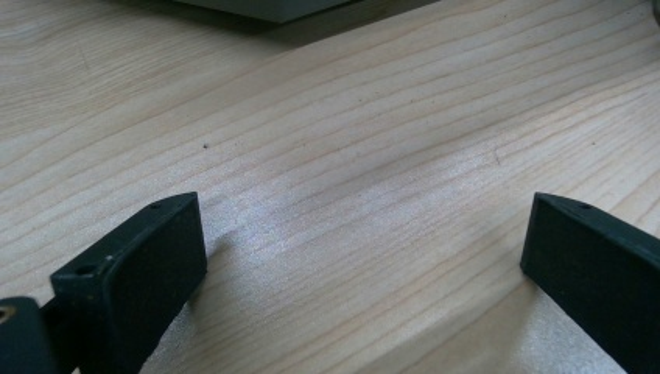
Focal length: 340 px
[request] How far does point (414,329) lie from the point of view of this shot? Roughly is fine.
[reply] Looks like 102 millimetres.
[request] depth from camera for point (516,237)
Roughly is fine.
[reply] The camera is 115 millimetres from point (516,237).
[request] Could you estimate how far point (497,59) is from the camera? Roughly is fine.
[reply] That's 147 millimetres.
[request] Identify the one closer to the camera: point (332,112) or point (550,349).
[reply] Going with point (550,349).
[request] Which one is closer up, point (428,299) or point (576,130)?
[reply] I'd say point (428,299).
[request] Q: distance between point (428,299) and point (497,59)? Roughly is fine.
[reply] My estimate is 109 millimetres.
